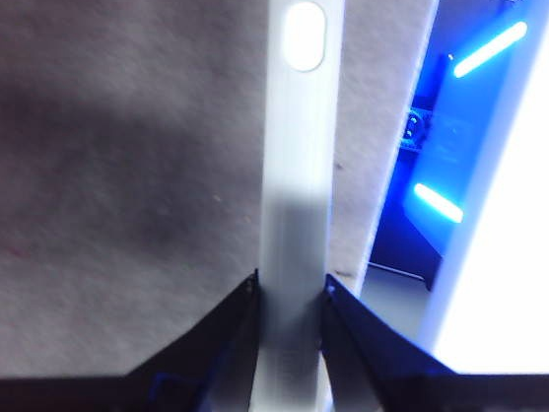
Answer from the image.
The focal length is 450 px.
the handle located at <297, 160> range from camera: 10.8 cm
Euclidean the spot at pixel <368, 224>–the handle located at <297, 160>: 9.5 cm
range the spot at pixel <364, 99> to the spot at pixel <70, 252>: 14.2 cm
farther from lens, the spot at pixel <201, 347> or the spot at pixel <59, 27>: the spot at pixel <59, 27>
